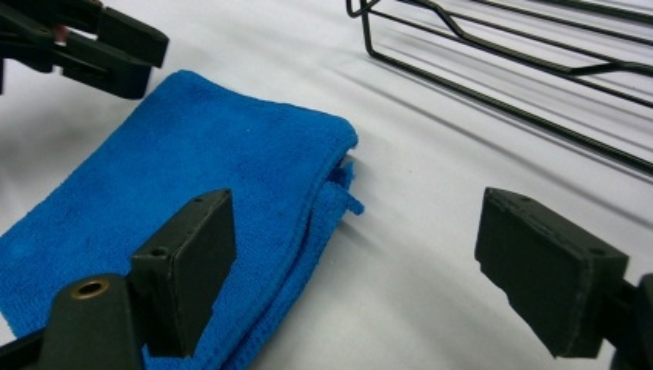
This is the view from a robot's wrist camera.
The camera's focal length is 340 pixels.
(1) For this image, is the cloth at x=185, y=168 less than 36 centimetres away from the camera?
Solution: Yep.
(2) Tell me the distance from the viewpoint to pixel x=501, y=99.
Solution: About 18.8 centimetres.
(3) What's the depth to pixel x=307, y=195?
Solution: About 15.5 centimetres.
